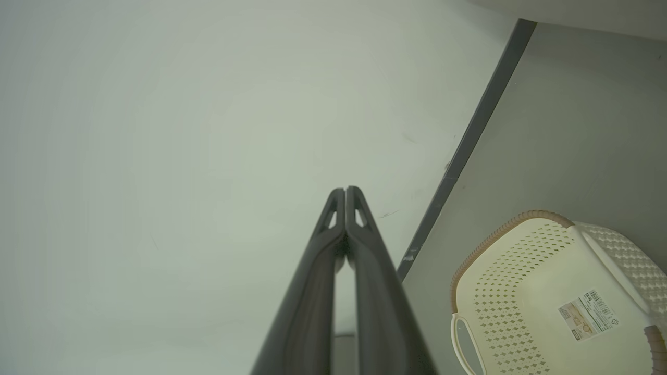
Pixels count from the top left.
The distance between the lens and the basket near 552,297 is 43.6 centimeters.
Straight-line distance, the basket near 552,297 to the point at 519,353: 11.4 centimeters.
The point at 256,42 is at a depth of 44.4 centimeters.
The z-distance from the camera to the point at 244,151 is 56.7 centimeters.
From where the picture was taken, the point at 430,95 is about 55.5 centimeters away.
The camera is separated from the point at 501,40 by 50.5 centimeters.
